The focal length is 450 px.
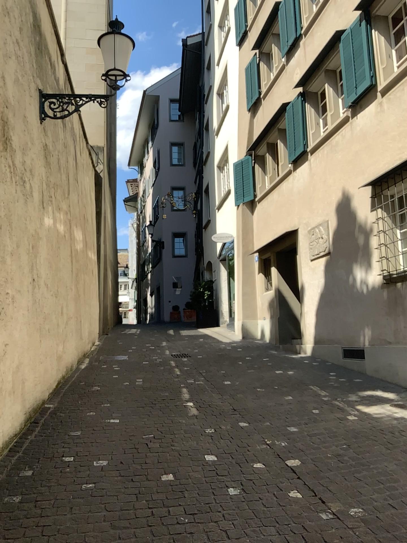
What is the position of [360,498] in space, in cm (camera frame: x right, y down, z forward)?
(105, 153, 305)

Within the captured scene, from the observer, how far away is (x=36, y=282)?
4703 millimetres

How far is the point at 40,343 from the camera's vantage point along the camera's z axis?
4.70m

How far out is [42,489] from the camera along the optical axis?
310 cm

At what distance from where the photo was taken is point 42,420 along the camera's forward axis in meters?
4.48

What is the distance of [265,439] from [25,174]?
3438mm

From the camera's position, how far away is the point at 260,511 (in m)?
2.88

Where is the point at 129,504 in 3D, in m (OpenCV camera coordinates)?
(-0.48, 1.51, 2.92)

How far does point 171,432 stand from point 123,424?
532 millimetres

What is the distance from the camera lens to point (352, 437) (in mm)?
4156

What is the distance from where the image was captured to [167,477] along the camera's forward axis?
10.9ft

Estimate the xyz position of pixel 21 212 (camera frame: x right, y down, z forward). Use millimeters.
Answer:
(-1769, -558, 4387)

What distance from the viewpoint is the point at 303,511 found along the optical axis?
289 centimetres

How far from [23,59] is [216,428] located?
4.27 m

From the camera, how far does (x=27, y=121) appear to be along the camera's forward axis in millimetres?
4688
